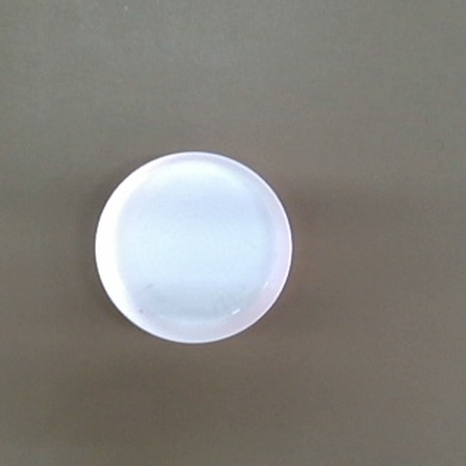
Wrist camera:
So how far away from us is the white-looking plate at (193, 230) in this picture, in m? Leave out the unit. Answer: 0.547
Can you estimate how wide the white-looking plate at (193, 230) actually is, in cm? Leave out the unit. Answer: 18.5
